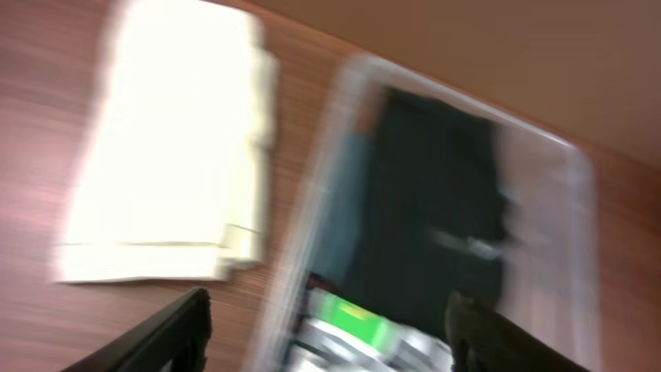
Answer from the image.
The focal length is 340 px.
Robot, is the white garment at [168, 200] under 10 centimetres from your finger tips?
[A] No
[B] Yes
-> A
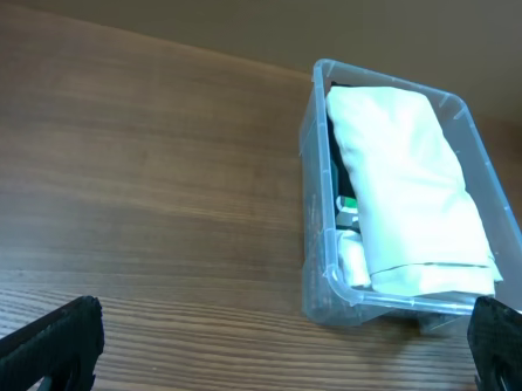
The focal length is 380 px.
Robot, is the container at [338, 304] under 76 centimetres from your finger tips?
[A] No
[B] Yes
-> B
